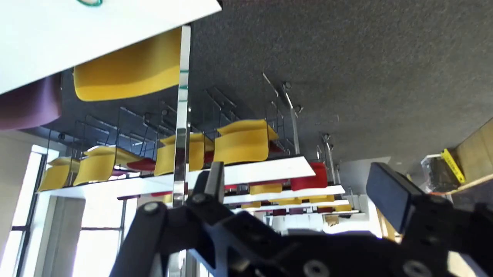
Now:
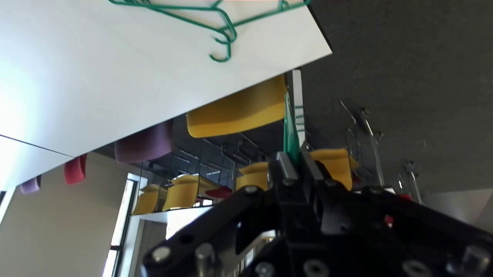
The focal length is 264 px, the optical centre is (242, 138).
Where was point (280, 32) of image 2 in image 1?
out of view
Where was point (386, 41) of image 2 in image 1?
[303, 14]
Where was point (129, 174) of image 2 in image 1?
[34, 146]
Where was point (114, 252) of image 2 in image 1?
[18, 233]
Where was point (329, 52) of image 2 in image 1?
[219, 9]
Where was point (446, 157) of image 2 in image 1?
[355, 131]
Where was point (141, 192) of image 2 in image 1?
[49, 166]
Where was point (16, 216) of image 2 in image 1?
out of view
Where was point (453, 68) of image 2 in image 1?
[360, 48]
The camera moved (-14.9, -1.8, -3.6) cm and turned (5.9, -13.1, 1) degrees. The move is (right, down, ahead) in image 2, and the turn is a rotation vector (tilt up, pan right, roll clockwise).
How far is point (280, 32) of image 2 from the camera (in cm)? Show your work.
Match in image 1: out of view, so can't triangulate
Depth by eye ~ 65.9 cm
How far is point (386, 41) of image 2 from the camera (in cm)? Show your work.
Match in image 1: (303, 14)
Lens distortion: small
With the camera's turn undone = (303, 14) rotated by (-5.9, 13.1, -1) degrees = (365, 36)
Shift in x = 365 - 386 = -21 px
Pixels from centre = 365 - 242 = 123 px
Depth = (focal length * move right - pixels from centre * move ahead) / shift = (264 * (-14.9) - 123 * (-3.6)) / (-21) = (-3933.6 - (-442.8)) / (-21) = -3490.8 / (-21) = 166.2 cm
